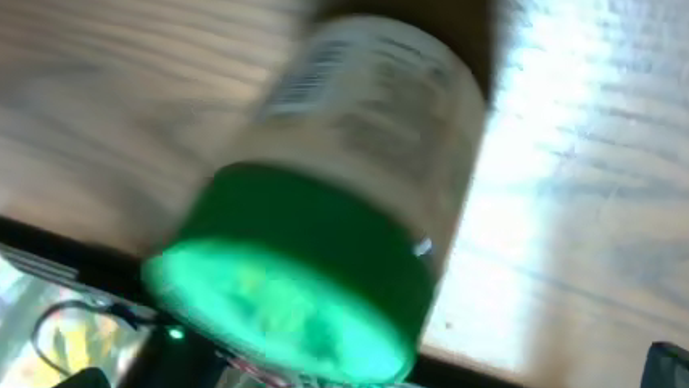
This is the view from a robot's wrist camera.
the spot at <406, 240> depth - 11 cm
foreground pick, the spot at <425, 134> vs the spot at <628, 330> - The spot at <425, 134>
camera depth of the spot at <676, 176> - 15 cm
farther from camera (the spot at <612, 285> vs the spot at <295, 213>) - The spot at <612, 285>
